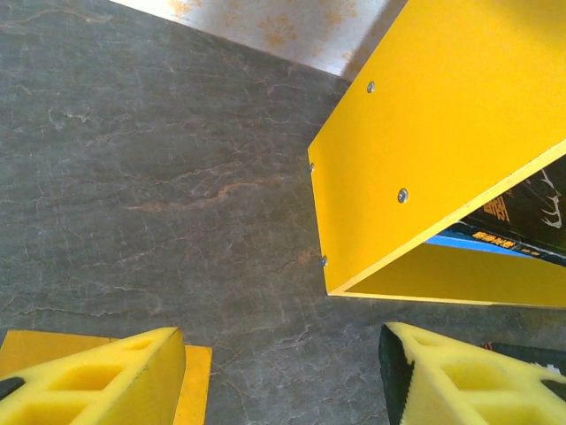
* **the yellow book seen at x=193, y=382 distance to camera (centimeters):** 26.2
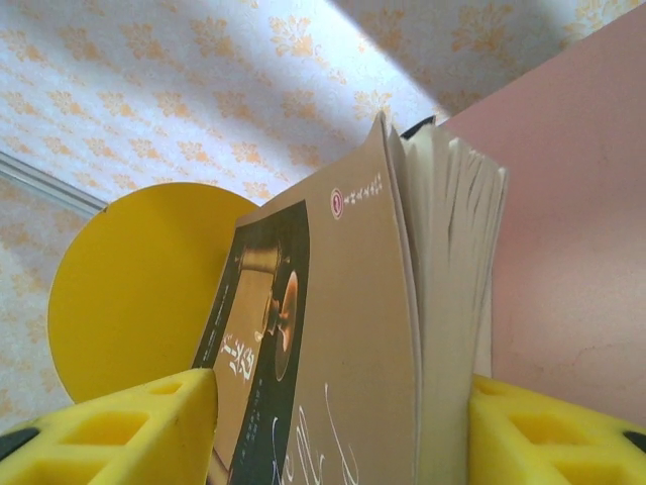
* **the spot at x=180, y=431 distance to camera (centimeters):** 7.1
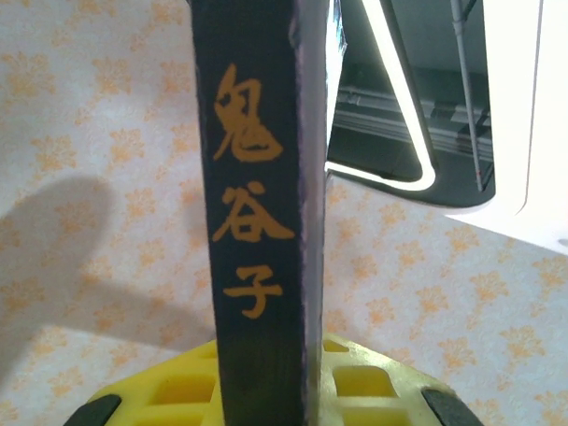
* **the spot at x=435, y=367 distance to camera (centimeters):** 60.8
